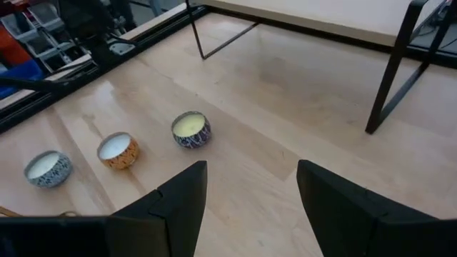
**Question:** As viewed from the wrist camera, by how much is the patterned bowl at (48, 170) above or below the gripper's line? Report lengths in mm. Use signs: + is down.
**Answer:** 134

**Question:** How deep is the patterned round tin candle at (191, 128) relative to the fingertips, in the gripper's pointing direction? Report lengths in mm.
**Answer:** 258

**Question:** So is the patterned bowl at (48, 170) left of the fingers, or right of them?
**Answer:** left

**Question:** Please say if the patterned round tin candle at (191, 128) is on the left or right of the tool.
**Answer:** left

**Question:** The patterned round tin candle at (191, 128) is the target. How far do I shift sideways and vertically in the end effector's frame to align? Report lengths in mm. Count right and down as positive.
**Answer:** (-73, 74)

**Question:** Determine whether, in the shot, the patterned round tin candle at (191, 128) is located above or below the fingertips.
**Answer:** above

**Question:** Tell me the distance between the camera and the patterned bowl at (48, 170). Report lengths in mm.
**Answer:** 366

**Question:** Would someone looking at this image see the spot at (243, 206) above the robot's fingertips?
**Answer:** no

